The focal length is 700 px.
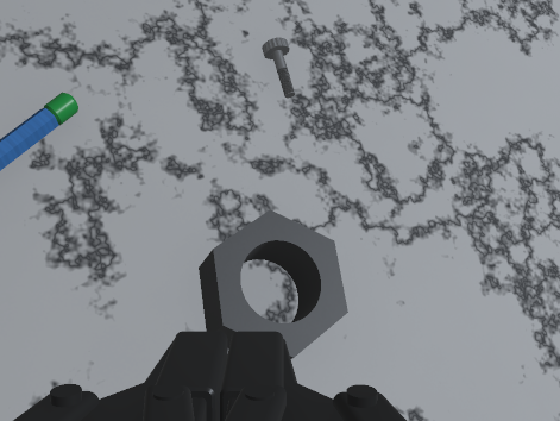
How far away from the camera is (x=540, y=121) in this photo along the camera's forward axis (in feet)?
0.947

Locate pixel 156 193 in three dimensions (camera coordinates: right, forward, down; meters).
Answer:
(-0.040, 0.226, -0.006)

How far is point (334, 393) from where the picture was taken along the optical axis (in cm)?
22.2

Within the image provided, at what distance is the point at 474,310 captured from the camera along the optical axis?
248mm

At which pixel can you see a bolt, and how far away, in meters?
(277, 54), 0.251 meters

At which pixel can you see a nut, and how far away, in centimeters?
(290, 255), 22.0 centimeters

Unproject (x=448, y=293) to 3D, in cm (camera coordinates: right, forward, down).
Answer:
(5.9, 24.7, 2.9)

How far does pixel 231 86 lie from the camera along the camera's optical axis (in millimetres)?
248

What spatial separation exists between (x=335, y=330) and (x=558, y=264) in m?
0.096

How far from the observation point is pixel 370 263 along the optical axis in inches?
9.50

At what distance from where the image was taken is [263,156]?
24.3 cm

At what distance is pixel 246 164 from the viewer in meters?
0.239

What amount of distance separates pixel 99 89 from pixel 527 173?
0.543 feet

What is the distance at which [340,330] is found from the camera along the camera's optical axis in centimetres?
22.9
